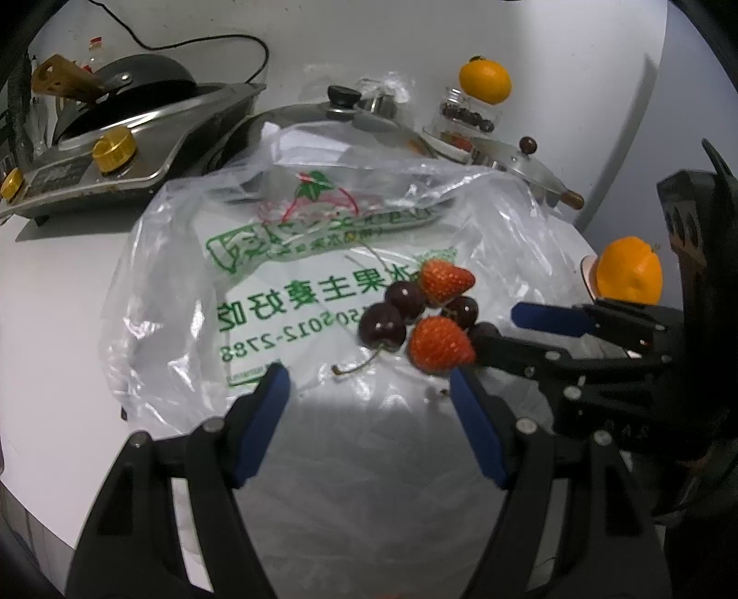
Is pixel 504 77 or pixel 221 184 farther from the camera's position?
pixel 504 77

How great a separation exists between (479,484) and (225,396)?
143 millimetres

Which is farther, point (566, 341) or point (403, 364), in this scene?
point (566, 341)

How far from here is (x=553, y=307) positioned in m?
0.15

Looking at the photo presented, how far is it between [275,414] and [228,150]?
0.950 feet

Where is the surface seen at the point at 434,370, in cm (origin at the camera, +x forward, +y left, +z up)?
(15.4, -3.8, -4.1)

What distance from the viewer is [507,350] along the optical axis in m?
0.13

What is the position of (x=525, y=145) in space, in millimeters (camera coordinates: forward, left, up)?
(321, -229, 222)

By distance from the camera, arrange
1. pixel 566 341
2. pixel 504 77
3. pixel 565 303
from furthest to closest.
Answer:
pixel 504 77 → pixel 566 341 → pixel 565 303

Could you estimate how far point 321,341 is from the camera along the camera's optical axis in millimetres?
164

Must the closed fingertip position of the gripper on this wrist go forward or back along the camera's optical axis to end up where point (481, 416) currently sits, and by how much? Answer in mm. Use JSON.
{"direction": "back", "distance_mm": 49}

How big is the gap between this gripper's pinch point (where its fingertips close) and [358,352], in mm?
33

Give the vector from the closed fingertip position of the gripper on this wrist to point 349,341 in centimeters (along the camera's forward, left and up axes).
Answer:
(3.7, 1.1, 0.9)

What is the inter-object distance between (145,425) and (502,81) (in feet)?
2.00

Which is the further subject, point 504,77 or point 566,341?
point 504,77

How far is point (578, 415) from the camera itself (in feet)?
0.25

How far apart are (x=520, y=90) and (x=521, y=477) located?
74.2cm

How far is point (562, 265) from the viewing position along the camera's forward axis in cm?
16.8

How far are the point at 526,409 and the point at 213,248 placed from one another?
0.771 ft

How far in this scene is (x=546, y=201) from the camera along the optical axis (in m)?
0.32

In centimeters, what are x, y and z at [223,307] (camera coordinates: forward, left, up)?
(16.4, 9.3, -0.6)

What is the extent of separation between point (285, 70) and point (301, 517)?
2.182 feet

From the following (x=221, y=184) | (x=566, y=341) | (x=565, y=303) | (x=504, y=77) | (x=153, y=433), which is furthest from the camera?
(x=504, y=77)

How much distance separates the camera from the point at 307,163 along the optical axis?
6.84 inches

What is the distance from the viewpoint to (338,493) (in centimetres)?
10.9

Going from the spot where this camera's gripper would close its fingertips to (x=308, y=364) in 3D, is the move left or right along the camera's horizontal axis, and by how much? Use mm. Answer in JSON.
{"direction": "left", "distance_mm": 33}

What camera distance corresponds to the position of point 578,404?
0.245ft
